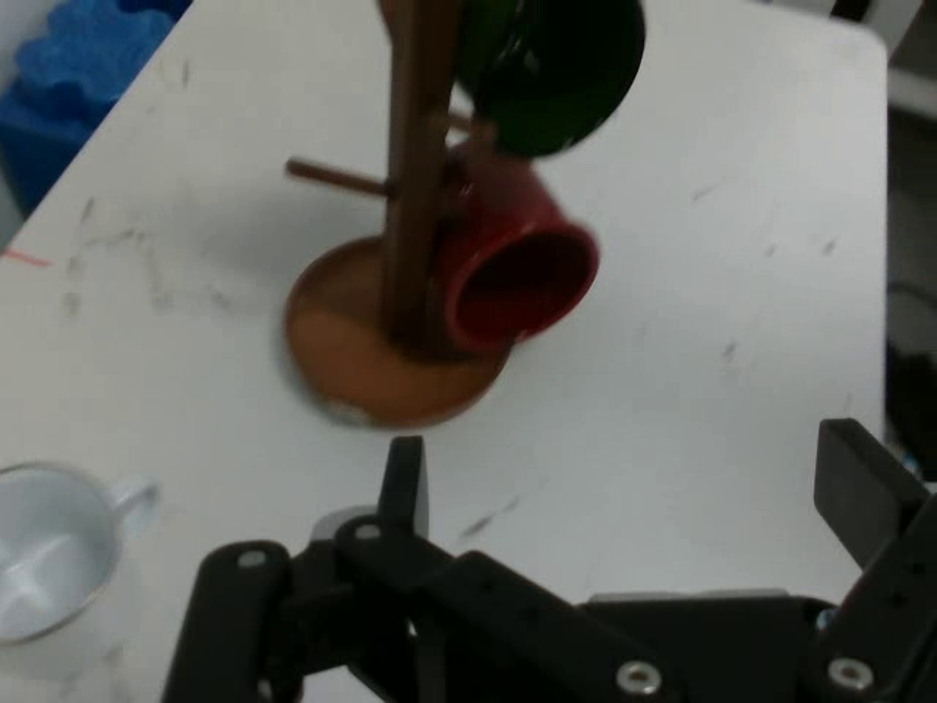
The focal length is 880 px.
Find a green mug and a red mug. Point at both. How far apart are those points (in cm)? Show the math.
Green mug: at (560, 66), depth ~ 41.2 cm
Red mug: at (514, 274), depth ~ 54.6 cm
Offset across the image ~ 8.6 cm
Depth offset = 54.6 - 41.2 = 13.4 cm
Straight-line distance = sqrt(offset across the image**2 + depth offset**2) = sqrt(8.6**2 + 13.4**2) = 15.9 cm
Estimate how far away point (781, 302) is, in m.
0.63
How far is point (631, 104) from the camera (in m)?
0.73
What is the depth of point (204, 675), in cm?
10.5
